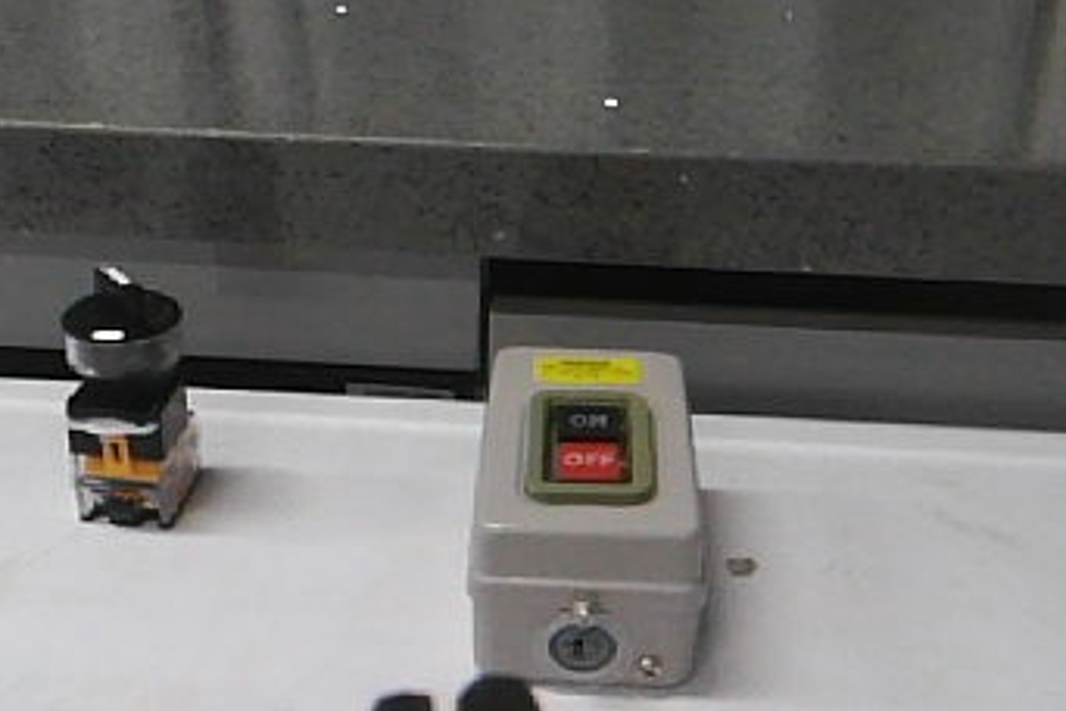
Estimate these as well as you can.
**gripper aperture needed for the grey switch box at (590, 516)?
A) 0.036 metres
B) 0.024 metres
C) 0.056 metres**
C

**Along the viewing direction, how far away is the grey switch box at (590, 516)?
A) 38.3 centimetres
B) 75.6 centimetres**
A

